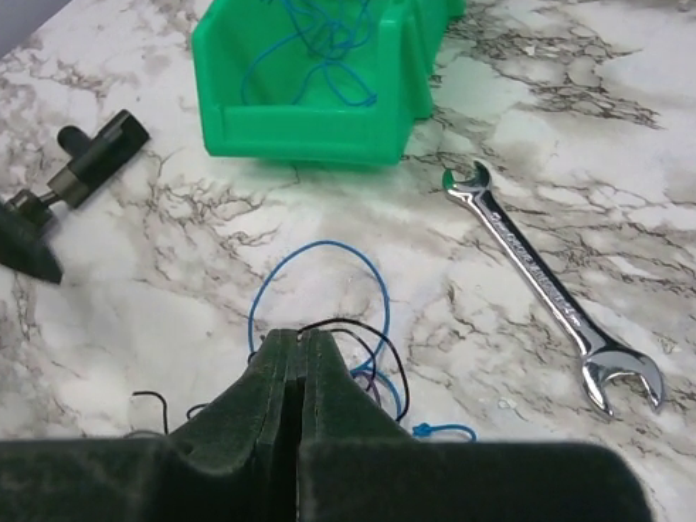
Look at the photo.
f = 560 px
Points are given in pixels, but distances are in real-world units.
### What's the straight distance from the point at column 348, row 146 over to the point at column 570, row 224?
My estimate is 12 cm.

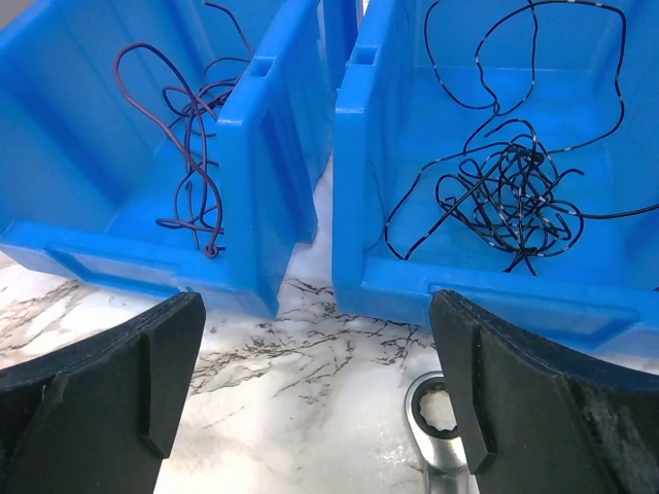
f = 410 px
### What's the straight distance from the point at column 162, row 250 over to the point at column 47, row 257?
My estimate is 7 cm.

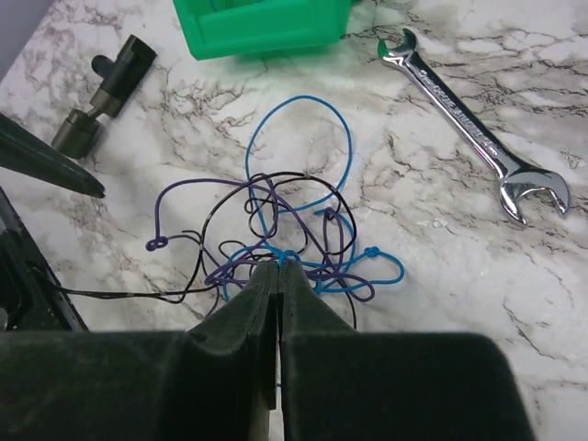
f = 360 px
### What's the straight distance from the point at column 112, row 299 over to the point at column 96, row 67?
My estimate is 23 cm.

